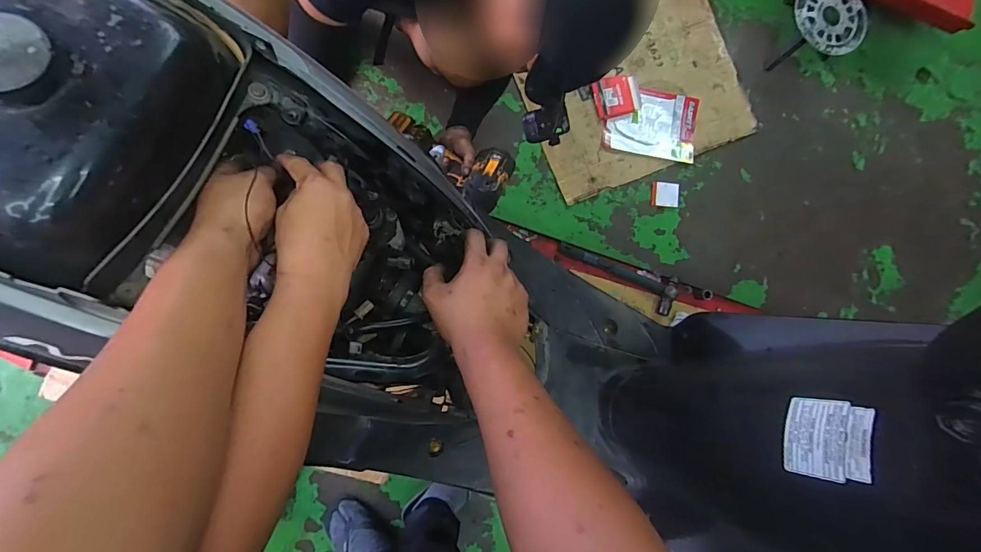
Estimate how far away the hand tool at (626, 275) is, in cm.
101.4
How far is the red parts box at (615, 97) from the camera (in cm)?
119.3
